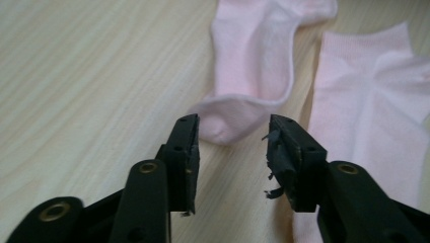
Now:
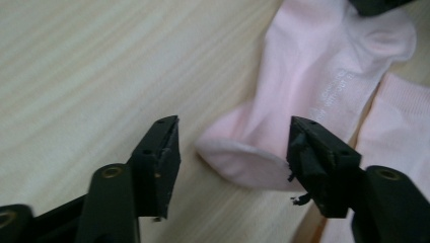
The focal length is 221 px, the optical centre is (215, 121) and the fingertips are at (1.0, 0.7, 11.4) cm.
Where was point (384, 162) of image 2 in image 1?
[340, 102]
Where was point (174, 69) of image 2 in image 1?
[147, 70]
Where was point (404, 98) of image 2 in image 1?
[343, 48]
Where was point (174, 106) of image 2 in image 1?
[153, 99]
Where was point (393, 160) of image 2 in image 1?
[346, 98]
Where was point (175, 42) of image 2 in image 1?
[144, 49]
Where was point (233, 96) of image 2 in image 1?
[200, 80]
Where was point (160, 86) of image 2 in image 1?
[138, 86]
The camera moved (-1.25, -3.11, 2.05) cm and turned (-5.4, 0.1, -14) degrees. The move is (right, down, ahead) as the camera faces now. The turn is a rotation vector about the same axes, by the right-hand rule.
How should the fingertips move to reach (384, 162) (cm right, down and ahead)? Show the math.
Same point in image 1: (340, 102)
Lens distortion: small
Corrected for the turn = (340, 102) rotated by (5.4, -0.1, 14) degrees = (344, 112)
Disparity in y = 112 - 162 = -50 px
Pixels from centre = 112 - 121 = -9 px
Depth = (focal length × move down - pixels from centre × move ahead) / disparity = (221 × (-3.11) - (-9) × 2.05) / (-50) = (-687.31 - (-18.45)) / (-50) = -668.86 / (-50) = 13.4 cm
Right of the camera ≈ 10.4 cm
Down from the camera ≈ 2.5 cm
From the fingertips = (right, down, depth) - fingertips = (10.4, 2.5, 13.4) - (1.0, 0.7, 11.4) = (9.4, 1.8, 2.0) cm
If I closed now, would that point be between the fingertips? no
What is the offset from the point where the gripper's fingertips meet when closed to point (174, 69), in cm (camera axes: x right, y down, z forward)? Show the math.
Same point in image 1: (147, 70)
Lens distortion: small
Corrected for the turn = (147, 70) rotated by (5.4, -0.1, 14) degrees = (162, 32)
Disparity in y = 32 - 69 = -37 px
Pixels from centre = 32 - 121 = -89 px
Depth = (focal length × move down - pixels from centre × move ahead) / disparity = (221 × (-3.11) - (-89) × 2.05) / (-37) = (-687.31 - (-182.45)) / (-37) = -504.86 / (-37) = 13.6 cm
Right of the camera = (x - centre x) × depth / focal length = (174 - 215) × 13.6 / 221 = -2.5 cm
Down from the camera = (y - centre y) × depth / focal length = (69 - 121) × 13.6 / 221 = -3.2 cm
From the fingertips = (right, down, depth) - fingertips = (-2.5, -3.2, 13.6) - (1.0, 0.7, 11.4) = (-3.5, -3.9, 2.2) cm
If I closed now, would that point be between the fingertips? no
